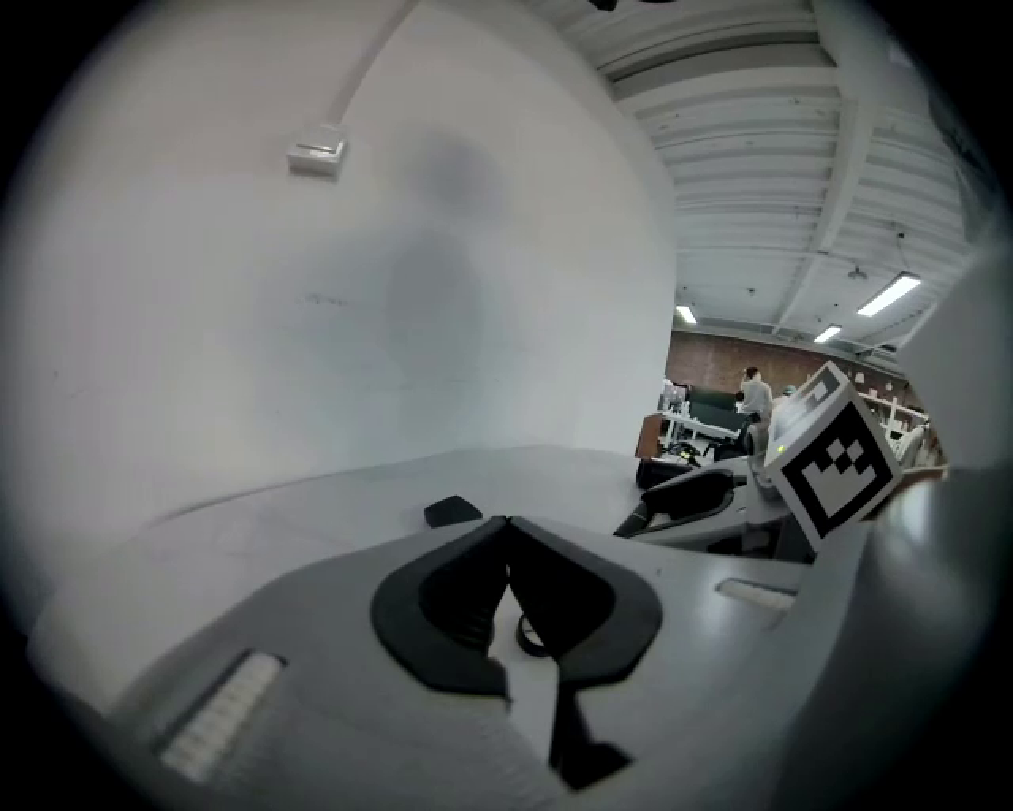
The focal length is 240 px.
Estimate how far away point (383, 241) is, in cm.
34.8
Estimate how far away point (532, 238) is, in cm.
54.4
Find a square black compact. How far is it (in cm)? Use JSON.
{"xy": [453, 510], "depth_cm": 32.9}
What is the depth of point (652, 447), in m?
1.656
